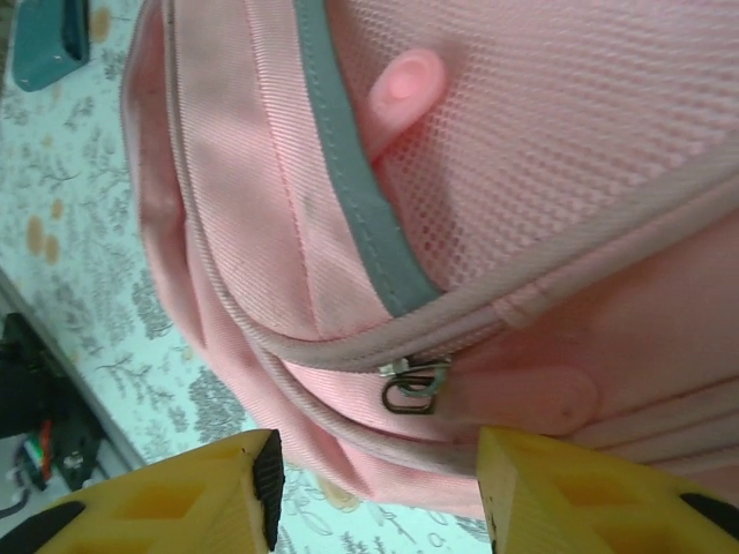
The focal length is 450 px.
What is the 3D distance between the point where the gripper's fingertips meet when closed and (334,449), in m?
0.04

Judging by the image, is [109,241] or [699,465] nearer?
[699,465]

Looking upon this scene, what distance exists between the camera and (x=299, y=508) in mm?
246

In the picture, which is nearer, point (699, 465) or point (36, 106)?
point (699, 465)

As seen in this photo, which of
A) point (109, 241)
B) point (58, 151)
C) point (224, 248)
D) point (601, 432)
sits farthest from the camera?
point (58, 151)

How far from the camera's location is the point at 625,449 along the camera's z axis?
8.5 centimetres

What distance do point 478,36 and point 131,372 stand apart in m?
0.35

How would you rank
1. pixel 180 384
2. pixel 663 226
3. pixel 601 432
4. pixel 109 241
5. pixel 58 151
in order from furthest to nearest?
pixel 58 151 > pixel 109 241 > pixel 180 384 > pixel 601 432 > pixel 663 226

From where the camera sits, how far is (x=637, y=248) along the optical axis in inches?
2.67

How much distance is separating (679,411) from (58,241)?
0.48 m

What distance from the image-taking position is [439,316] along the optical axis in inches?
3.15

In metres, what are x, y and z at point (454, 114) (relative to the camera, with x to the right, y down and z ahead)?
(0.016, -0.031, 0.087)

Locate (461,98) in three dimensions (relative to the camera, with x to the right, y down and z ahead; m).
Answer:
(0.017, -0.034, 0.087)

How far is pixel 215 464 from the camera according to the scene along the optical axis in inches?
2.94

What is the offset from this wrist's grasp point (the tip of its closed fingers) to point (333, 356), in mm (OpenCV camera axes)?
(-9, -19, 1)

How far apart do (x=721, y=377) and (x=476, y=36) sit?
0.08 m

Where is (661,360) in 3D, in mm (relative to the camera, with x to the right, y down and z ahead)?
(52, 15, 80)

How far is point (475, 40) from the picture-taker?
0.09 m

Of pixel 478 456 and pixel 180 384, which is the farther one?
pixel 180 384

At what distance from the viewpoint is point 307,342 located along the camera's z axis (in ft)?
0.33

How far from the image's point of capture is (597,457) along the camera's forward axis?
7.4 centimetres

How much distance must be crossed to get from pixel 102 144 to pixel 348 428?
1.186 feet

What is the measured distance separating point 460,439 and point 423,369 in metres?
0.02

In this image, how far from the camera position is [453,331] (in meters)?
0.08

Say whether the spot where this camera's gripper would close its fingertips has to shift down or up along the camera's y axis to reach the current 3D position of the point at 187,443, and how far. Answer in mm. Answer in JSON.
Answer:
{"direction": "down", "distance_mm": 77}

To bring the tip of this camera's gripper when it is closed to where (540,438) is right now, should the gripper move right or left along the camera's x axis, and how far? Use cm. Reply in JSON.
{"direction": "right", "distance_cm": 3.0}

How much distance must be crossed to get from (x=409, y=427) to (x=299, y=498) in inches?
6.90
